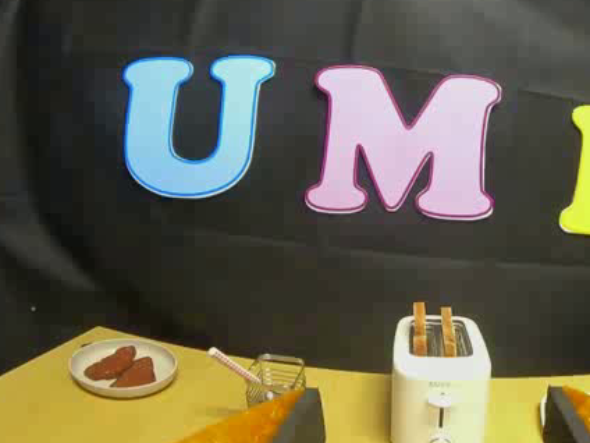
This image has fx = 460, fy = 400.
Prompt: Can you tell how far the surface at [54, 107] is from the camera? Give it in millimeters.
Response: 937

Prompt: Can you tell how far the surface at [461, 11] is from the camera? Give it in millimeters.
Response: 756

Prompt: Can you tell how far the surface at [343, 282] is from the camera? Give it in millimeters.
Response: 831

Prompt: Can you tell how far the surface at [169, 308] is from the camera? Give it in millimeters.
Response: 920

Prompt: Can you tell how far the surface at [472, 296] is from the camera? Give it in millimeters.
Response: 789

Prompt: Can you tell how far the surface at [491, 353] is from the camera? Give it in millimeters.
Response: 791

